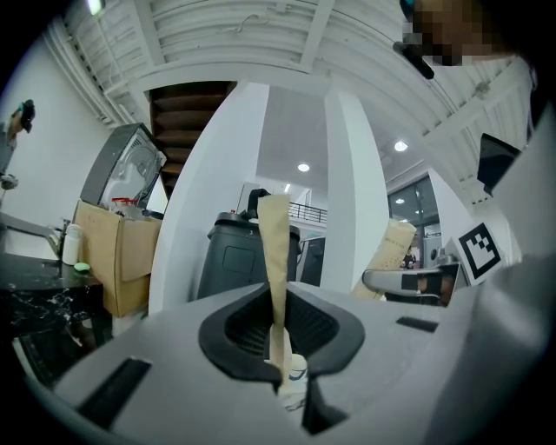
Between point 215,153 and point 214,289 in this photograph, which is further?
point 215,153

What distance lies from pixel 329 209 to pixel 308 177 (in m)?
6.103

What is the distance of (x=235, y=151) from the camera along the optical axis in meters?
1.226

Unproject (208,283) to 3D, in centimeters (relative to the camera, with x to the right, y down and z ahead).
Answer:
(-35.8, 33.1, 59.9)

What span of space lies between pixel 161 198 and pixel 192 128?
1390 mm

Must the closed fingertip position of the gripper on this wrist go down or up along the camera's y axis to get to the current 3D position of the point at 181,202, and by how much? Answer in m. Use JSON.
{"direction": "up", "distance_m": 0.147}

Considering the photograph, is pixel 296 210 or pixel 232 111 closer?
pixel 232 111

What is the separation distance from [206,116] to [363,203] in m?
1.920

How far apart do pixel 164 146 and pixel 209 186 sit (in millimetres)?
1629

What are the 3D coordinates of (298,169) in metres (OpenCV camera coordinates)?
(0.984, -2.386, 5.880)

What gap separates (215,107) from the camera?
1211 millimetres

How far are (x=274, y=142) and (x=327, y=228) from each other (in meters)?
4.963

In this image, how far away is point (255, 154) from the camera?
262.2 cm

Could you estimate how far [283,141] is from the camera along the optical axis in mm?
4516

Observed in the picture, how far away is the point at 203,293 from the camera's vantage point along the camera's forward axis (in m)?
0.589

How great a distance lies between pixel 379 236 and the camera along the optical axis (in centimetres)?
45.0

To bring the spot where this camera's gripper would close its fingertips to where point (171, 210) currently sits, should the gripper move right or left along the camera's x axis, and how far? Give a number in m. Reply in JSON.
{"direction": "left", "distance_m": 0.543}

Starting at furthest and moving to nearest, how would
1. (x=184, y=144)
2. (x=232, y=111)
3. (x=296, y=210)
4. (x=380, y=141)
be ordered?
(x=296, y=210) → (x=380, y=141) → (x=184, y=144) → (x=232, y=111)

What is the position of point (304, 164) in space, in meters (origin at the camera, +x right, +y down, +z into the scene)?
(1.208, -2.504, 5.527)

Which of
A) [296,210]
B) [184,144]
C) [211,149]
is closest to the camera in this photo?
[211,149]

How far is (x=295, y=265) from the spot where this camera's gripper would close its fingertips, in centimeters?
69.3

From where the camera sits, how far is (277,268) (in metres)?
0.094

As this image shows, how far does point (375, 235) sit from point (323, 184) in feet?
21.715

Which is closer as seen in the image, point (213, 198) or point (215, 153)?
point (215, 153)

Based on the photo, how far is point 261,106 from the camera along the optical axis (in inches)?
70.38

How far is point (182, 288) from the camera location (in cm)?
63.6

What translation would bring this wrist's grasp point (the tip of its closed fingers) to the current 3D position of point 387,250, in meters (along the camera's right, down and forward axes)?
(0.153, -0.009, 0.047)
